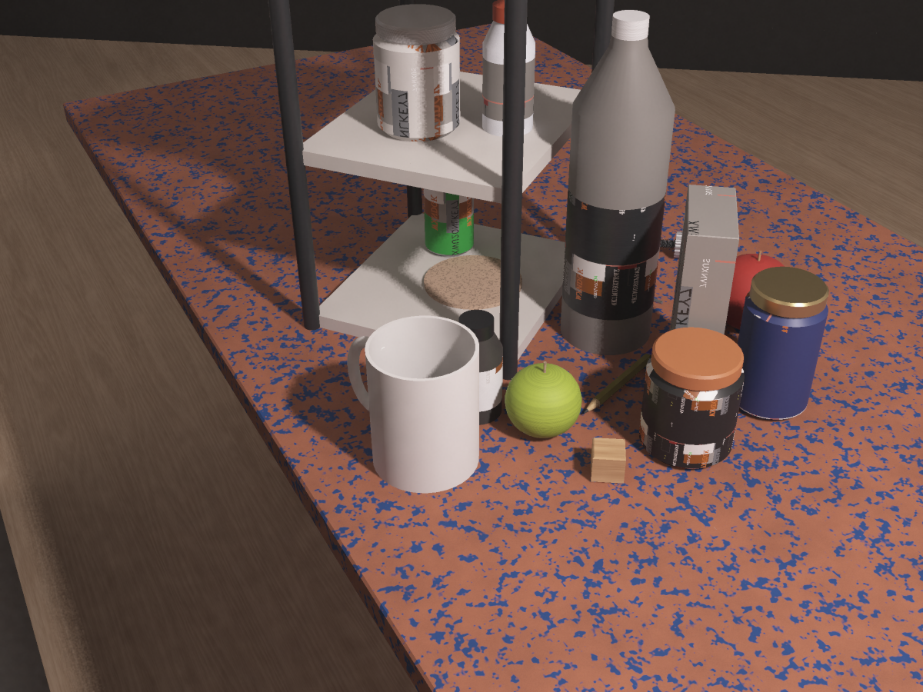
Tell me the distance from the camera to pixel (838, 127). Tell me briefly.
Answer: Depth: 308.2 centimeters.
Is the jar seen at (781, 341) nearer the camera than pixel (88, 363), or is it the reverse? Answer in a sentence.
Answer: The closer one is the jar seen at (781, 341).
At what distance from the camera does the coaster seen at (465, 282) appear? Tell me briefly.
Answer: Maybe 109.5 centimeters.
